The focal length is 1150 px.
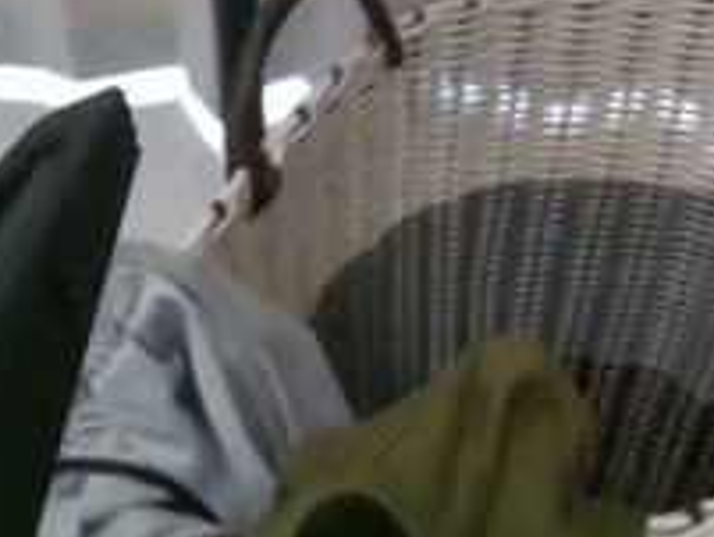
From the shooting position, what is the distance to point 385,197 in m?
0.677

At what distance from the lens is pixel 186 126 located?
134.8 centimetres

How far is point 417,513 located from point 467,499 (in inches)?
0.97

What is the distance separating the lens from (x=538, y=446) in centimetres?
36.7

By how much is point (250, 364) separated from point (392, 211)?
281mm

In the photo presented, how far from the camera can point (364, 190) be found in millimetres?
651

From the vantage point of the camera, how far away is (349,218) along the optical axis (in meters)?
0.652

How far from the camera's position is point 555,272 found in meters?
0.800

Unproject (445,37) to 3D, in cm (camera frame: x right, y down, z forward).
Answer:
(4.9, -13.0, 63.9)

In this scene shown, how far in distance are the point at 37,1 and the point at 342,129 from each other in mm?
840

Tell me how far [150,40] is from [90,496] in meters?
1.025

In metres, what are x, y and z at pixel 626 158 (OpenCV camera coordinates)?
(0.176, -0.072, 0.742)

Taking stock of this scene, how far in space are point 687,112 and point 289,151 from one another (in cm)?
30.0

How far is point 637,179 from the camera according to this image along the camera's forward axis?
2.475ft

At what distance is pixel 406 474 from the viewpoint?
328 millimetres

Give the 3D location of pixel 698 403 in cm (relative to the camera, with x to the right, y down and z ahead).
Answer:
(24.6, 9.8, 83.0)

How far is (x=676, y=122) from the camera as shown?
728 mm
